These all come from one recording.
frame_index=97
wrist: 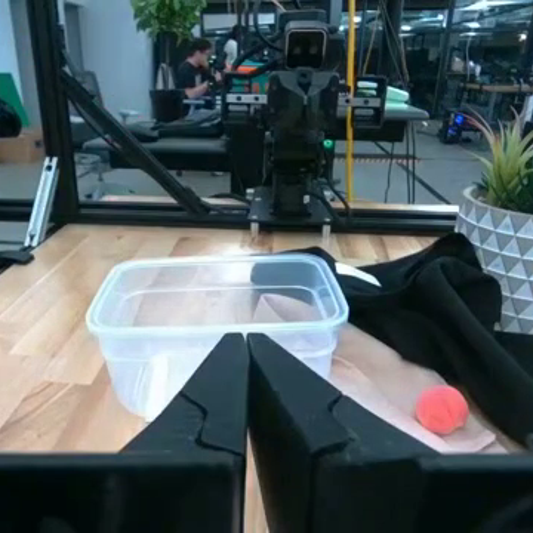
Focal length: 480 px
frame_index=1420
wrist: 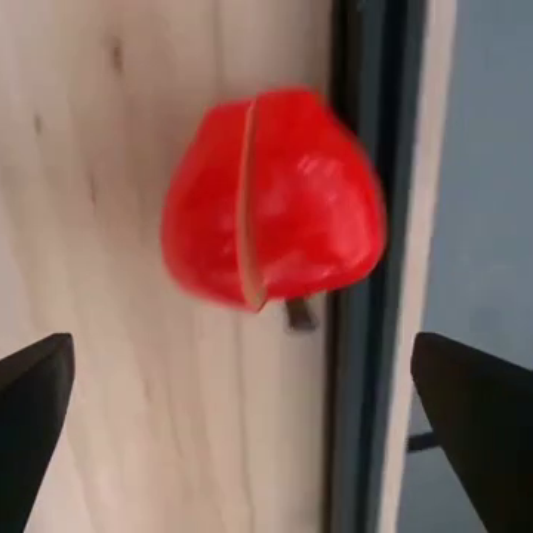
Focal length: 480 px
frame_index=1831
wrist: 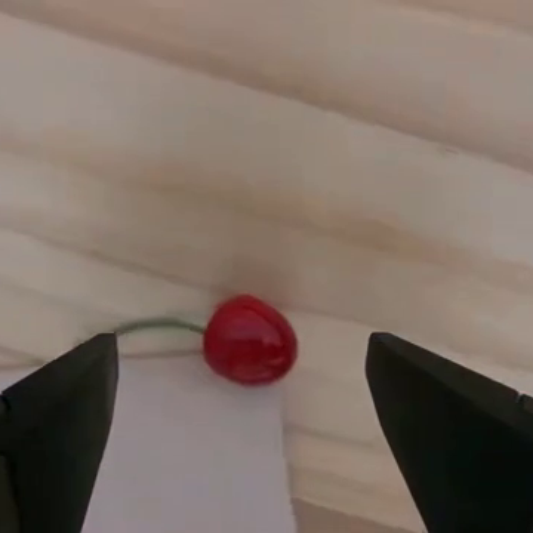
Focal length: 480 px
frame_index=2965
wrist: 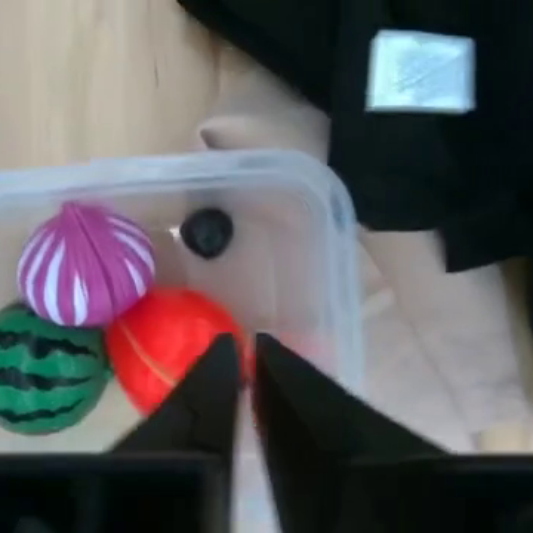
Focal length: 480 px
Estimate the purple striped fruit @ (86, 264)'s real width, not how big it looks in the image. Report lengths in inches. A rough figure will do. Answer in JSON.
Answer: {"estimate_in": 2}
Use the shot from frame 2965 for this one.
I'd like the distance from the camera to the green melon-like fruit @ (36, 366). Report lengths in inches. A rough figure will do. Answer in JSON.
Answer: {"estimate_in": 7}
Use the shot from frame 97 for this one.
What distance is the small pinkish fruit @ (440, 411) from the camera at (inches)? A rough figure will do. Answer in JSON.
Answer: {"estimate_in": 13}
